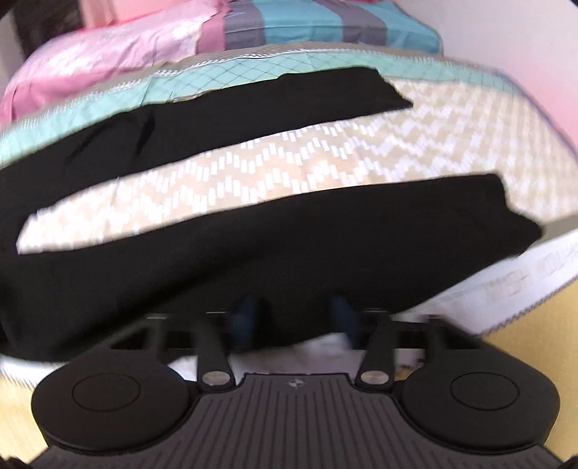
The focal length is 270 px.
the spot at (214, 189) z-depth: 20.9 cm
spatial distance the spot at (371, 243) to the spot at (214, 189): 12.7 cm
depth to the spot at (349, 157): 22.6 cm
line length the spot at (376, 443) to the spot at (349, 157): 21.8 cm
